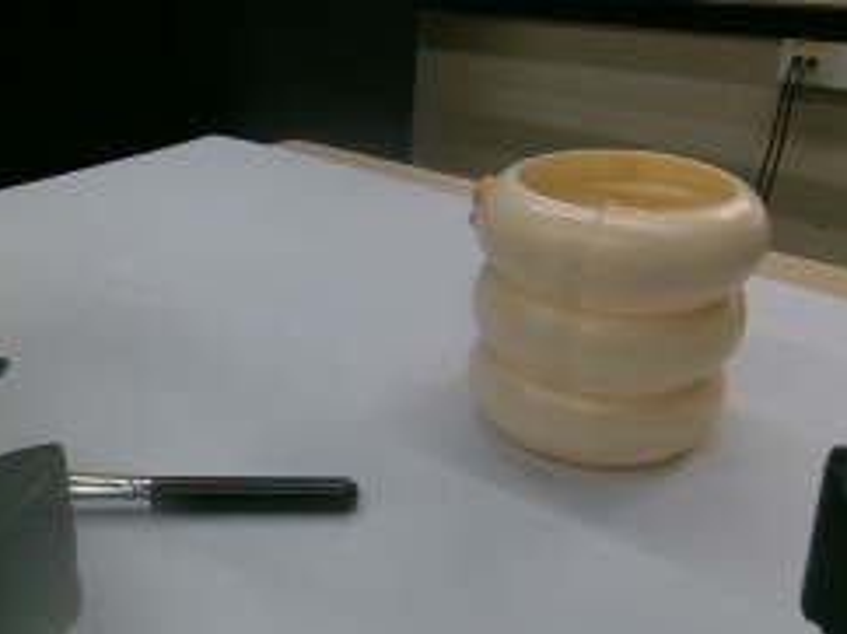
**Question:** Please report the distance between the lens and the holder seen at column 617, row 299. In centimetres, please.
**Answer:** 24.8 cm

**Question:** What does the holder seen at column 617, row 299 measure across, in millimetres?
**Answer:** 95 mm

